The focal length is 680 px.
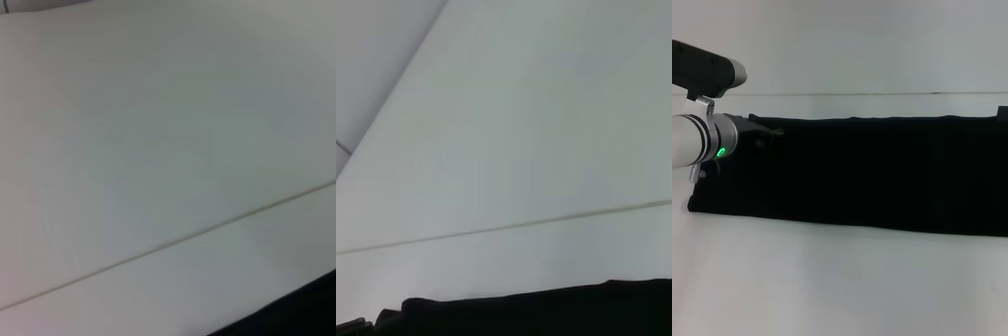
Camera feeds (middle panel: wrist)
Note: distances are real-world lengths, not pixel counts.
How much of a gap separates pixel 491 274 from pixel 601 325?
5.77 inches

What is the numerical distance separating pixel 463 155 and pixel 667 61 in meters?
0.256

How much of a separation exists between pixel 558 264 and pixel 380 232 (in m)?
0.299

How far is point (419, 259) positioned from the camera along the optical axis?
667mm

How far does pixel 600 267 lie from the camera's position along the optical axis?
48.7 centimetres

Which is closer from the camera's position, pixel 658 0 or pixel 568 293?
pixel 568 293

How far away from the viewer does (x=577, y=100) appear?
2.159 feet

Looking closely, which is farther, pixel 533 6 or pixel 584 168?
pixel 533 6

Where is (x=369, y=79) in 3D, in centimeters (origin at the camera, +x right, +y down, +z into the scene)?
(-20.1, -13.3, 103.7)

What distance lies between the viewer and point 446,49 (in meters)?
1.005

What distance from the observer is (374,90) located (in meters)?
1.042

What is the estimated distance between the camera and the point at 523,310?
0.508 metres

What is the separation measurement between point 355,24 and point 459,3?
173mm

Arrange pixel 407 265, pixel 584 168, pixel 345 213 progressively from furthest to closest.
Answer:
1. pixel 345 213
2. pixel 407 265
3. pixel 584 168

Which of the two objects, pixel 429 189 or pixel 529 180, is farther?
pixel 429 189

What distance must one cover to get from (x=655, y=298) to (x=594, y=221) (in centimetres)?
10.4

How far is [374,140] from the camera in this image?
95.8 centimetres

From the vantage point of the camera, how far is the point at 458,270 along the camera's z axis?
609 millimetres

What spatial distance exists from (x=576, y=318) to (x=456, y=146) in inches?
13.71

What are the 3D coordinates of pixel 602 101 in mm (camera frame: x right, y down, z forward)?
(91, -61, 627)

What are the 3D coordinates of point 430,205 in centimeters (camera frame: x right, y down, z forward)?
(-7.7, 4.0, 72.5)

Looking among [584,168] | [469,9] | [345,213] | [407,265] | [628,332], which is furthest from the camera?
[469,9]

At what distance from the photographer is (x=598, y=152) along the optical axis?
0.580m
